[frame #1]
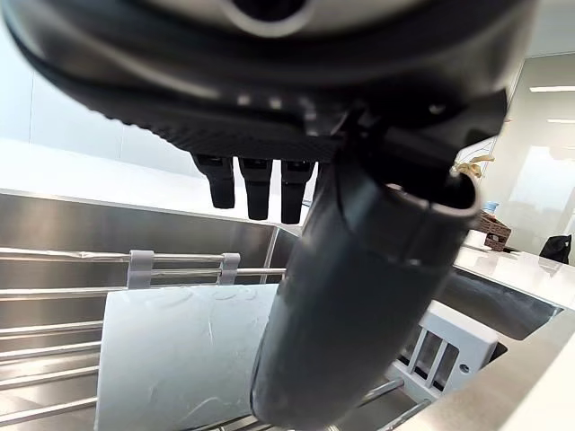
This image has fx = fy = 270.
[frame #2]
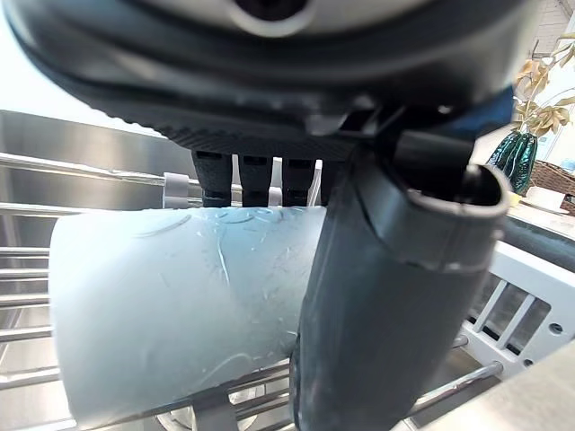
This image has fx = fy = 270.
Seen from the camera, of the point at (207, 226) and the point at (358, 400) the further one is the point at (207, 226).
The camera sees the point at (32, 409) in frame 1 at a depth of 15.5 centimetres.
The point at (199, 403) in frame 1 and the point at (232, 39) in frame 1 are 15.7 centimetres apart.
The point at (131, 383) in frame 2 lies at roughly 7.8 centimetres from the camera.
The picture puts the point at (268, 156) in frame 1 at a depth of 8.7 centimetres.
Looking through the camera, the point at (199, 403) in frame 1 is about 13.8 centimetres away.
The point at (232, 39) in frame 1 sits 4.4 centimetres from the camera.
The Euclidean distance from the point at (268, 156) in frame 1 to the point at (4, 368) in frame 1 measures 22.9 centimetres.
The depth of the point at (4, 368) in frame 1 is 17.1 centimetres.
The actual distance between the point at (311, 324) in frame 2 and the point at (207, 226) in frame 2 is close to 5.3 centimetres.
